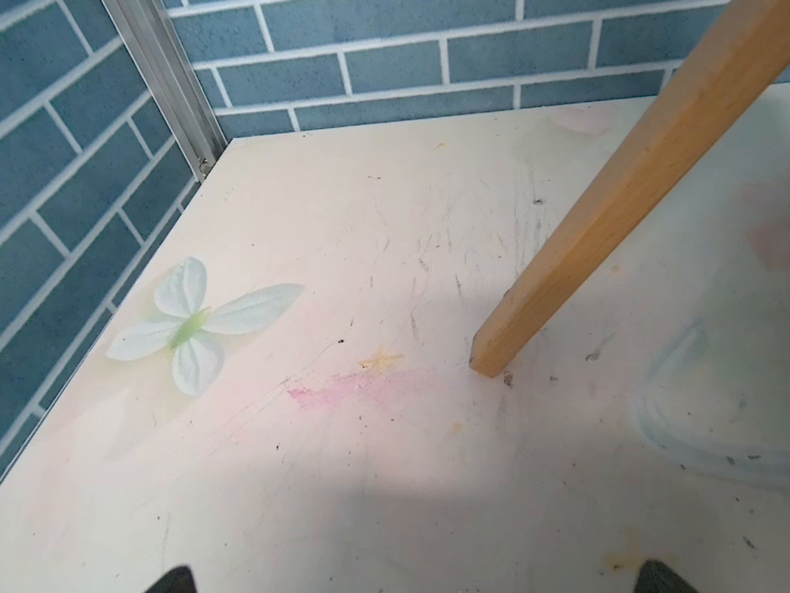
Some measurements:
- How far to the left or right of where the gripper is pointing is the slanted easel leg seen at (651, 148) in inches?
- Right: 2.5 in
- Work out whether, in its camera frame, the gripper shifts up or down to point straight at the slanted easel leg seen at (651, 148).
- Up
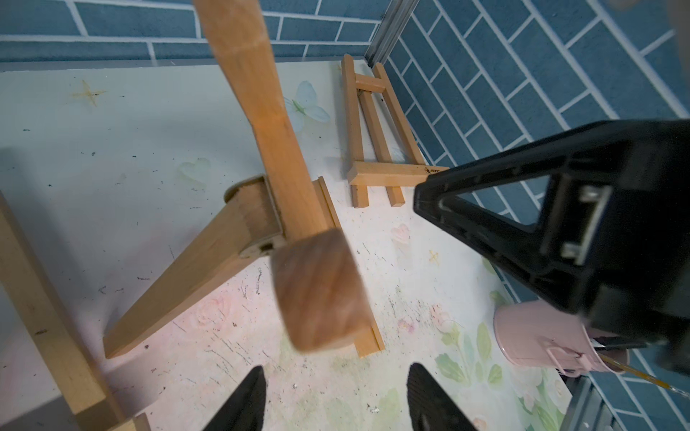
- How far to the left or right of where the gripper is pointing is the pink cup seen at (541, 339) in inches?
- Right: 11.7 in
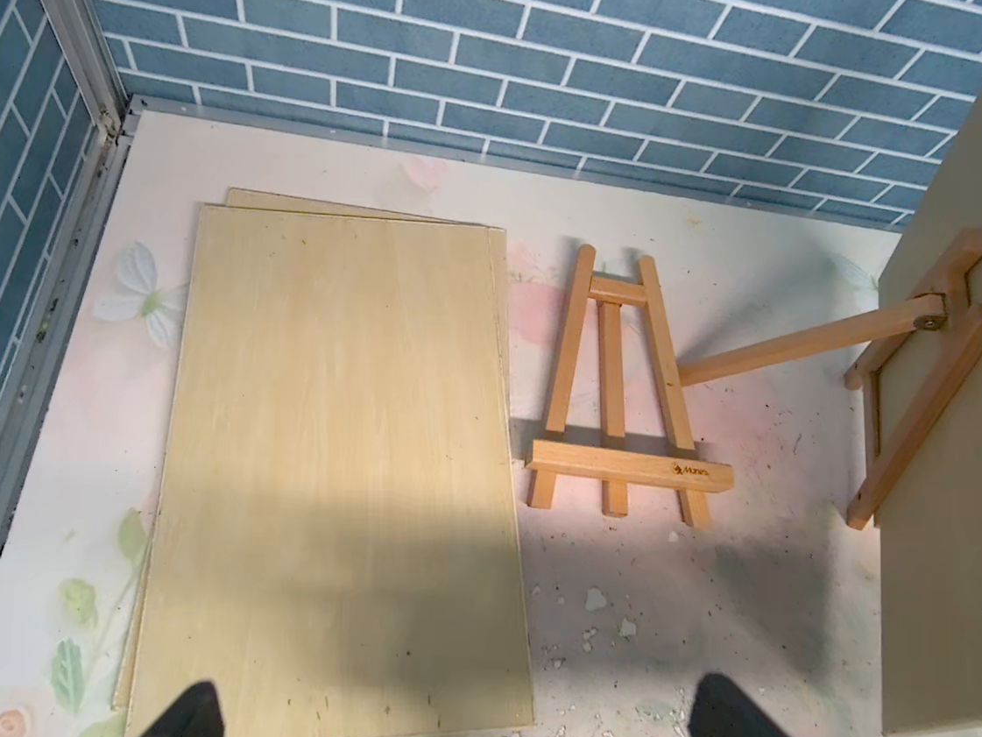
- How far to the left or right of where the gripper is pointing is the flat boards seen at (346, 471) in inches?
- Left: 3.8 in
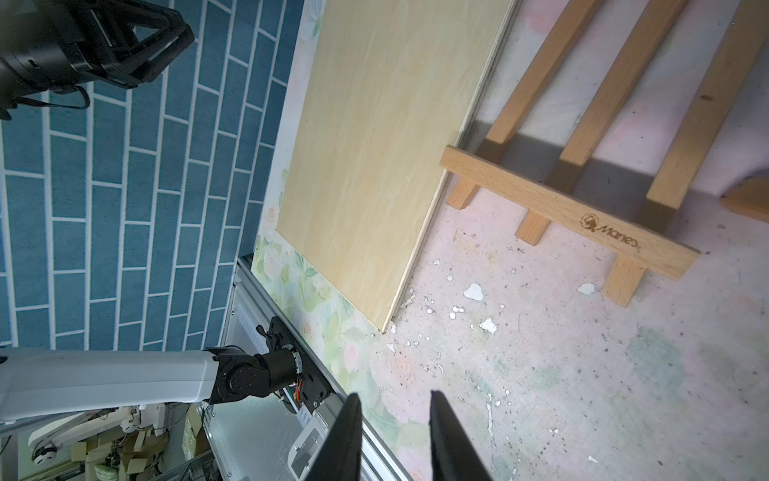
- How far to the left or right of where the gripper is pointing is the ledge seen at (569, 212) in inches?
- Right: 5.3 in
